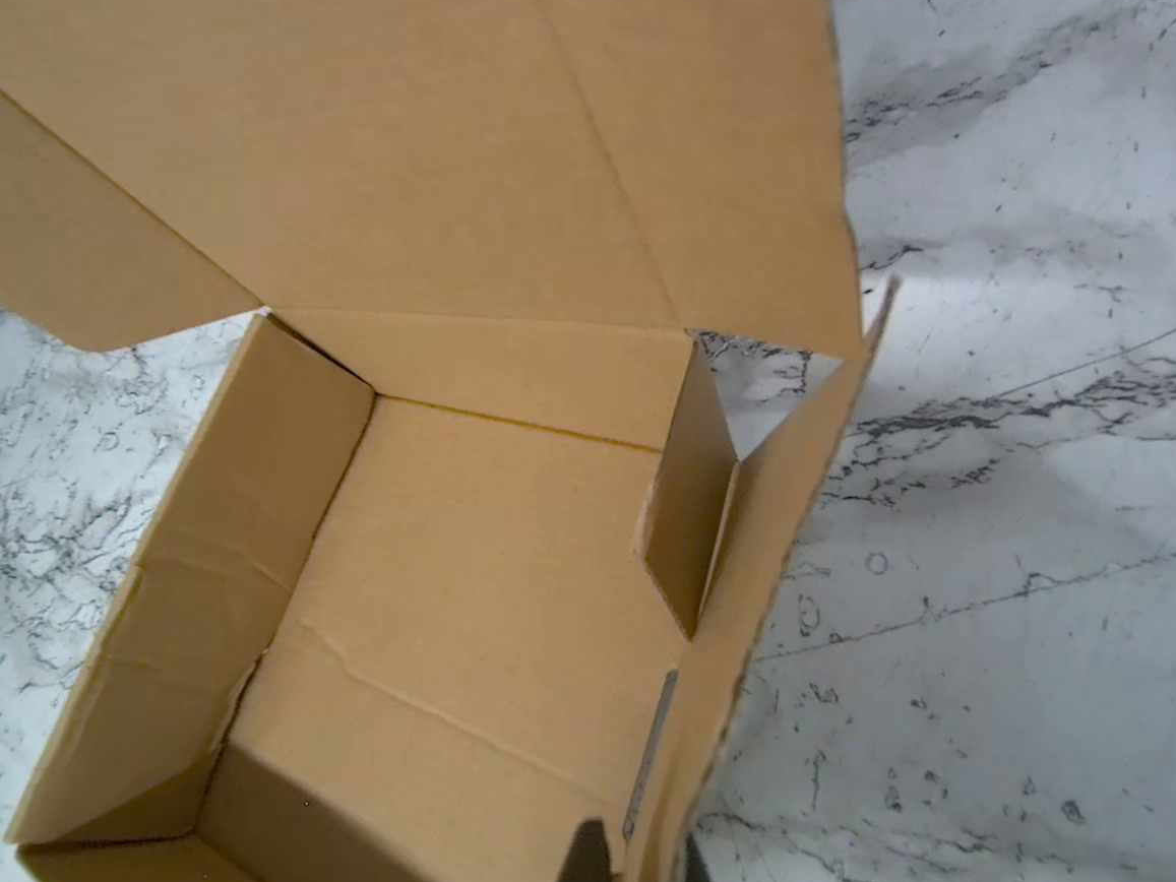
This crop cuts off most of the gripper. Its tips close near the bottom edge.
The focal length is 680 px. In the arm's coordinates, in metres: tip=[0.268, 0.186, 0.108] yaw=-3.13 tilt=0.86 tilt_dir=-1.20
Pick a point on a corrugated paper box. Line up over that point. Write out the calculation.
Corrugated paper box: at (451, 542)
Spot straight below the gripper: (770, 789)
Offset right in the image ≈ -0.095 m
Offset up in the image ≈ 0.068 m
Image right, in the arm's axes = (cos(yaw), sin(yaw)) = (cos(-3.13), sin(-3.13)) = (-1.000, -0.012)
Image up, in the arm's axes = (-sin(yaw), cos(yaw)) = (0.012, -1.000)
Move = offset right · image right + offset up · image up = -0.095 · (-1.000, -0.012) + 0.068 · (0.012, -1.000) = (0.096, -0.067) m
Goal = tip + move = (0.268, 0.186) + (0.096, -0.067) = (0.364, 0.119) m
Length of the move = √(0.096² + (-0.067)²) = 0.117 m
Lined up to begin with (within 0.02 m)? 0.117 ≥ 0.02, so no
